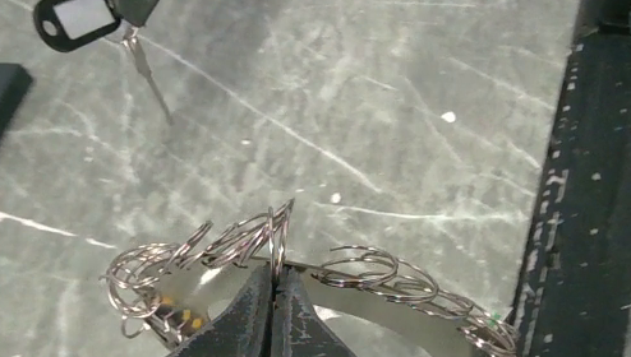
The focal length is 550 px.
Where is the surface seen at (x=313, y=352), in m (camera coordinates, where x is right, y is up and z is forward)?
(0.000, -0.028, 0.087)

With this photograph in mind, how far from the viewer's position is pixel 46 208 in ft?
1.505

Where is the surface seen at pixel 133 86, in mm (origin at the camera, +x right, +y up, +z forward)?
(-169, 85, 512)

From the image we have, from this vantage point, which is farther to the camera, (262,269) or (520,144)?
(520,144)

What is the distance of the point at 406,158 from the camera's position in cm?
41.2

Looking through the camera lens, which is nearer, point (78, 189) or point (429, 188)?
point (429, 188)

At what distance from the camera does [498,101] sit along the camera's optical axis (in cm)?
42.2

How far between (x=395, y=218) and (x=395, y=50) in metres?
0.158

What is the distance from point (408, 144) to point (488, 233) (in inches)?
3.61

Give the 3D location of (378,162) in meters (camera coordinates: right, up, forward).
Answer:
(0.047, 0.011, 0.415)

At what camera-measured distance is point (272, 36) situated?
1.668 ft

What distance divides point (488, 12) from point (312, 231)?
0.240 metres

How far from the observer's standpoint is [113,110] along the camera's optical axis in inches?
19.77

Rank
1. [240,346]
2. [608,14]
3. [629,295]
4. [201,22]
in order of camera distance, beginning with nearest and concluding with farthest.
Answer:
1. [240,346]
2. [629,295]
3. [608,14]
4. [201,22]

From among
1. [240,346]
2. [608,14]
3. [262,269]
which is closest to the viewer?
[240,346]

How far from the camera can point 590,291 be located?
333 mm

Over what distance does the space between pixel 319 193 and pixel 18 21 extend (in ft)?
1.389

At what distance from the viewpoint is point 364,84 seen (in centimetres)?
45.7

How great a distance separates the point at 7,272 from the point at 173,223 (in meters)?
0.145

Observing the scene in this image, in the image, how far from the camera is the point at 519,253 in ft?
1.173

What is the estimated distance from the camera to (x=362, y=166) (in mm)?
416

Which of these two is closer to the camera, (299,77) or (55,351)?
(55,351)
